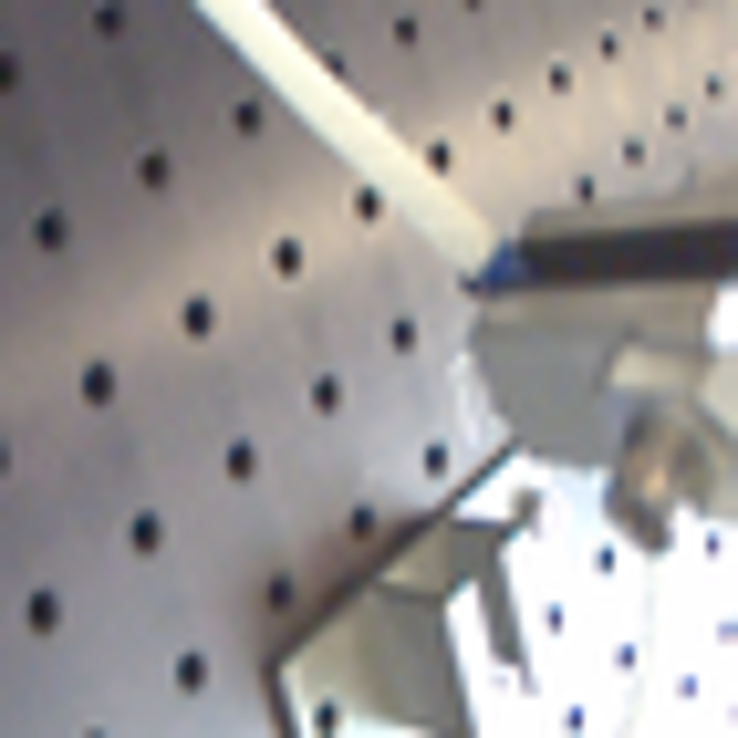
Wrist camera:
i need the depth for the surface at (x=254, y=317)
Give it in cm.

about 22.8 centimetres

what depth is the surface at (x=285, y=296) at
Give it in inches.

about 9.2 inches

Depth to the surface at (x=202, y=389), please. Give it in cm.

about 22.0 centimetres

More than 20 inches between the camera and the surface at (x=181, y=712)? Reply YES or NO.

NO

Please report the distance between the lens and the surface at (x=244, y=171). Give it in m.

about 0.226 metres

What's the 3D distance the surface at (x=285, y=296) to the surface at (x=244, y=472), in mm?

about 30 millimetres

